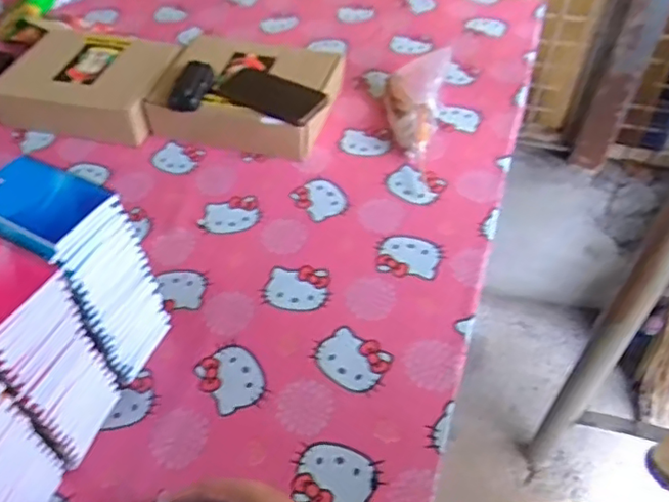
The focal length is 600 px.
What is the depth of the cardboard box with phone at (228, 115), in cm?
95.9
